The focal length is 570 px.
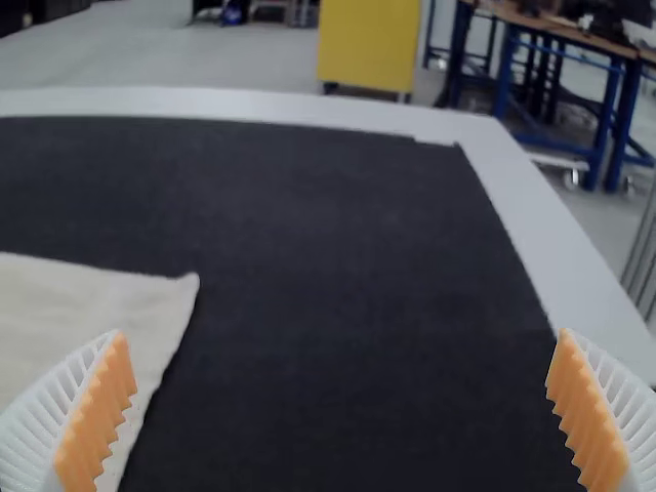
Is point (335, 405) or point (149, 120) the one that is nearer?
point (335, 405)

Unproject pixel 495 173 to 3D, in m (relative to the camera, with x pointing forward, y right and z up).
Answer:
(0.824, 0.243, 0.129)

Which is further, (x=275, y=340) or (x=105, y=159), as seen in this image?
(x=105, y=159)

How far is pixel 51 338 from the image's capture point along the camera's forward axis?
38.2cm

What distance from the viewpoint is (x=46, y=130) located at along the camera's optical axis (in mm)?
810

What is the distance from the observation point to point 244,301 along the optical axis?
0.466 meters

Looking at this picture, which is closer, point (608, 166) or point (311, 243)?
point (311, 243)

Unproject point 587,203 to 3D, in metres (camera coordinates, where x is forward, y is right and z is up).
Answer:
(2.919, 1.436, 0.313)

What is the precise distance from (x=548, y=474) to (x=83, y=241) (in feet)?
1.536

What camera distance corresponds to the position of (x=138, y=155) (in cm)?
73.0

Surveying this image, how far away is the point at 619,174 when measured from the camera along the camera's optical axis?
3154mm

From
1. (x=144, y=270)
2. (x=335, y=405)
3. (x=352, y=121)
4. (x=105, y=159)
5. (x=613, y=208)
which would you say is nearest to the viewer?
(x=335, y=405)

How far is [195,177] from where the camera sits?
677 mm

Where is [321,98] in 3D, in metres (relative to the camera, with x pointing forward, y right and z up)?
(1.092, -0.029, 0.318)

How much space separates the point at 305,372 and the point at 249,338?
55 millimetres

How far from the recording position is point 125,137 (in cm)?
79.3

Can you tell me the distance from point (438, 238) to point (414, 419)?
0.279 m

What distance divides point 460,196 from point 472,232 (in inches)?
4.12

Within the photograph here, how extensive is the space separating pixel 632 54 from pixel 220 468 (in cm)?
316.0

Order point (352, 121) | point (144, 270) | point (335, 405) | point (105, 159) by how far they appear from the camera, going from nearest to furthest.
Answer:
point (335, 405) → point (144, 270) → point (105, 159) → point (352, 121)

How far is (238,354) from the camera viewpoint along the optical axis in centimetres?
40.8

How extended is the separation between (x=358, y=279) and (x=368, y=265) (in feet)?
0.089

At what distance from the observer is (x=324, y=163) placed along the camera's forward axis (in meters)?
0.764
